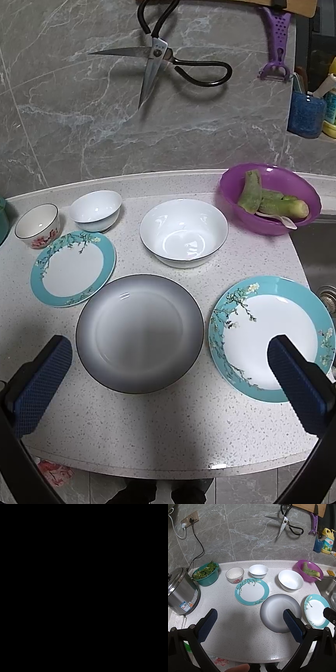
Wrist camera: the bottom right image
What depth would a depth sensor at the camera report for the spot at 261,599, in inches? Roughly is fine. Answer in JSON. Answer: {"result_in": 15}
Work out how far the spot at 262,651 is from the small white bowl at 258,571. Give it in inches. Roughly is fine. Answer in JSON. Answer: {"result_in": 18}
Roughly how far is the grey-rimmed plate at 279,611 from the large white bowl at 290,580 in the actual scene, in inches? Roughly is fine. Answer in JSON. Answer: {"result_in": 9}
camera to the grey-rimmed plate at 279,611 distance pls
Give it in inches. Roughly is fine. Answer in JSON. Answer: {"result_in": 13}
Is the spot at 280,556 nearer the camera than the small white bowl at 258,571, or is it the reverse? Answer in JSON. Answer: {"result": "spot at 280,556"}
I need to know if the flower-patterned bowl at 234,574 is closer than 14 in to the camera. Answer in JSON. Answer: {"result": false}
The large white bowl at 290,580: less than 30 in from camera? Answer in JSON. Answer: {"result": true}
